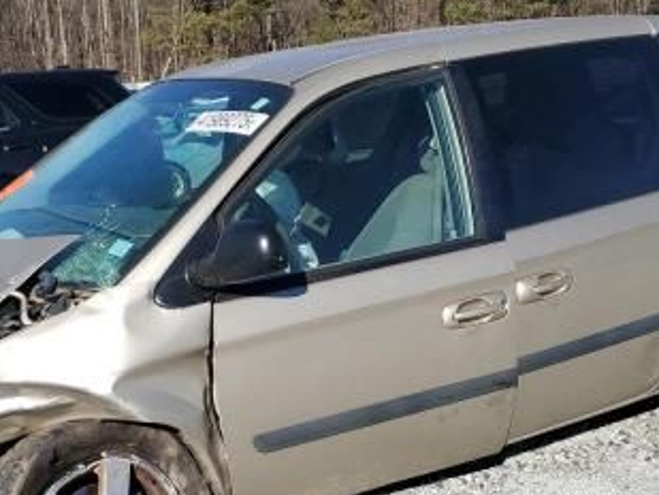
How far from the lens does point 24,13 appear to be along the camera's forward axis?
6442cm

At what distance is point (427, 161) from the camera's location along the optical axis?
3.86 meters

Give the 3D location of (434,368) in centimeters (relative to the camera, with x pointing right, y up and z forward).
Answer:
(36, -41, 368)

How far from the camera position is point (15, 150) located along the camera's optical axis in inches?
338

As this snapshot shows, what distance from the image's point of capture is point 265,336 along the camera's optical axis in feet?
11.1

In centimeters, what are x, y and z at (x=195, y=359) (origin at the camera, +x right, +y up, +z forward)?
(-41, -35, 330)

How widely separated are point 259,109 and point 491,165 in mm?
847

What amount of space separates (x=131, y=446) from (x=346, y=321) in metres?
0.80

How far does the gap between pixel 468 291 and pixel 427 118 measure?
0.65 m

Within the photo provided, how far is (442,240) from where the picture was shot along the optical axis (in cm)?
375

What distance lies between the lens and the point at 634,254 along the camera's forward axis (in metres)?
4.17

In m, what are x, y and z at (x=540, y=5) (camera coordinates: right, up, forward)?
(10.24, 11.68, 53.79)

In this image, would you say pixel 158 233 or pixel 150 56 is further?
pixel 150 56

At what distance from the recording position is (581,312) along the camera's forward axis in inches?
158

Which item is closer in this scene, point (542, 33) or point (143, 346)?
point (143, 346)

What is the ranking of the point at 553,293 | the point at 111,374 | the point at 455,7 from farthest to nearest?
the point at 455,7 → the point at 553,293 → the point at 111,374

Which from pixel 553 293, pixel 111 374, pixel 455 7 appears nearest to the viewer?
pixel 111 374

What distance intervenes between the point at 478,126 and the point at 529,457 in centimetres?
157

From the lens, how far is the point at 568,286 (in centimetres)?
395

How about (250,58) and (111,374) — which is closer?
(111,374)

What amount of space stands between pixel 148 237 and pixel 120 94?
6073 mm

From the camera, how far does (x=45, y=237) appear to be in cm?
356

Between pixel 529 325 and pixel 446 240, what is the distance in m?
0.45
